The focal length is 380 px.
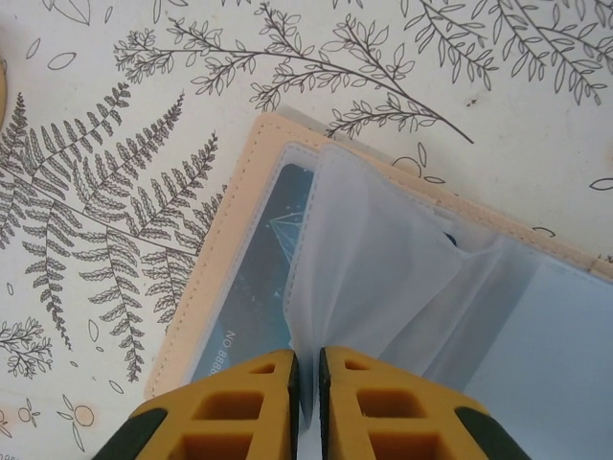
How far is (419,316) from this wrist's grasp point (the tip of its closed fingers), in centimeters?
3.7

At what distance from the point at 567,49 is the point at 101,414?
193 mm

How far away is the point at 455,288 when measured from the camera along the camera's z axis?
0.107m

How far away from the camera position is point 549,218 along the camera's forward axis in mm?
104

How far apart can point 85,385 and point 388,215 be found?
128mm

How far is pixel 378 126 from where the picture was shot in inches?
4.46

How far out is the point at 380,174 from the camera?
0.110 meters

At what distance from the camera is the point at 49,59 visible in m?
0.138

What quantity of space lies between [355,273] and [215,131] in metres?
0.065

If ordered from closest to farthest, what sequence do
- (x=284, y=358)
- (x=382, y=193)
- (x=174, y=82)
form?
(x=284, y=358) < (x=382, y=193) < (x=174, y=82)

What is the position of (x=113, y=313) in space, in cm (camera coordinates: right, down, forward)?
(-7.1, 3.1, 13.7)

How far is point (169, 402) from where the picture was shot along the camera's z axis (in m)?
0.066

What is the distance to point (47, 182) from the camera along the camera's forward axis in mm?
141

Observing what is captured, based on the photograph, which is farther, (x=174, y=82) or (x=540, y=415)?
(x=174, y=82)

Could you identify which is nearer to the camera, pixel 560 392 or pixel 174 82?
pixel 560 392

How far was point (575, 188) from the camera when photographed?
10.3 cm

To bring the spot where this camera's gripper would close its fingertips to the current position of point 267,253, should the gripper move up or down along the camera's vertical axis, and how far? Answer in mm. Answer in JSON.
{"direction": "up", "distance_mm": 26}

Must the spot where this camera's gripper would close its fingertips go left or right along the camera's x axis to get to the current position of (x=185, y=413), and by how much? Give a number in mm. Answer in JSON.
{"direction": "left", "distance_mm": 21}

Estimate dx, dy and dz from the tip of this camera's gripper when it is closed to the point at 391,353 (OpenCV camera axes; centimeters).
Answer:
(2.4, 0.3, 1.8)

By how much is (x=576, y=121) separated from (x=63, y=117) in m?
0.167

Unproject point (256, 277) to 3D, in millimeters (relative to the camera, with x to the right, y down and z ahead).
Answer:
(-17, 16, 123)

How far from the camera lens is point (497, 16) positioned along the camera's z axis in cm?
10.5

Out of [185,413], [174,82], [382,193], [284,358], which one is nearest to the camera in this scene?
[185,413]

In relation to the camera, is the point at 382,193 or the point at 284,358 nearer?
the point at 284,358

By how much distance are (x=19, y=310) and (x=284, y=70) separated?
0.136 m

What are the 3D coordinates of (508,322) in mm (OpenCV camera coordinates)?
(56, 26, 105)

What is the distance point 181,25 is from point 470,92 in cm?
9.6
